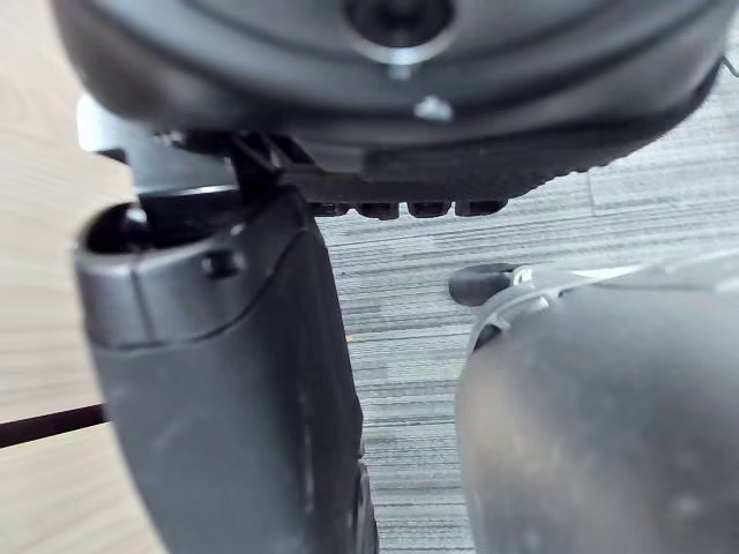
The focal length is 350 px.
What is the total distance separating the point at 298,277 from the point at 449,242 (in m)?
0.554

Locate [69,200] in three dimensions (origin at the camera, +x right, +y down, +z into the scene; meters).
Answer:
(-0.244, -0.066, 0.277)

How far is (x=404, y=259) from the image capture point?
0.601 metres

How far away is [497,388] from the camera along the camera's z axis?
120mm

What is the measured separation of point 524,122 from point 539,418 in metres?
0.114

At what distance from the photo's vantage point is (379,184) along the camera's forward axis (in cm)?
7.3

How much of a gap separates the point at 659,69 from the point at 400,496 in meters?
0.643

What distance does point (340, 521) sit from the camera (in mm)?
63

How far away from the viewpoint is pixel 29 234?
24.6 cm

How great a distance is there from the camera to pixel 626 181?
0.552m

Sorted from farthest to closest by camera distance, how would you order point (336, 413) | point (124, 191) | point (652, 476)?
point (124, 191)
point (652, 476)
point (336, 413)

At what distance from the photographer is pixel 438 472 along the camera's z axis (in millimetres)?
563

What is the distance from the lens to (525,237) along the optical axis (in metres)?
0.571

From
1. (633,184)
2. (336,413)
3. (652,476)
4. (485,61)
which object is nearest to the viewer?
(485,61)

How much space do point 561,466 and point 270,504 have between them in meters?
0.101

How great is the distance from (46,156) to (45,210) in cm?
4.2

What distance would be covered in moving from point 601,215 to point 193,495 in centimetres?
64.5

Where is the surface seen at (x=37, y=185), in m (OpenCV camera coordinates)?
(-0.249, -0.072, 0.254)

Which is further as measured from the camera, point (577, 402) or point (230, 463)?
point (577, 402)

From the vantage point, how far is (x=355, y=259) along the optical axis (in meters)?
0.616

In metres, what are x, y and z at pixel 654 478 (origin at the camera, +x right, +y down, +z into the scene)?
(0.073, 0.052, 0.093)

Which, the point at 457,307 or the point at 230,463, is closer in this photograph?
the point at 230,463

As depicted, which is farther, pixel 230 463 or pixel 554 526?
pixel 554 526
